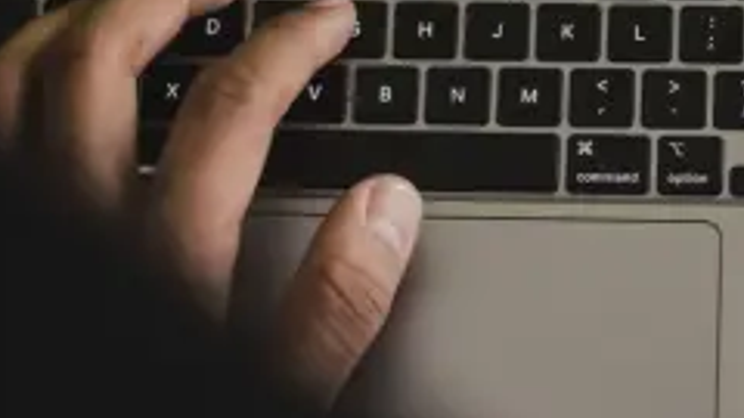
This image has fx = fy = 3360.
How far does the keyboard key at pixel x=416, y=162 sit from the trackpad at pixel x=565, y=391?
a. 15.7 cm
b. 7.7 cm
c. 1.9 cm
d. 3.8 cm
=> b
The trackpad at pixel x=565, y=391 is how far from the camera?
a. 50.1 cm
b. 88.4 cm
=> b
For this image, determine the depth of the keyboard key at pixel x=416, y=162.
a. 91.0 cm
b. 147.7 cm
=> a
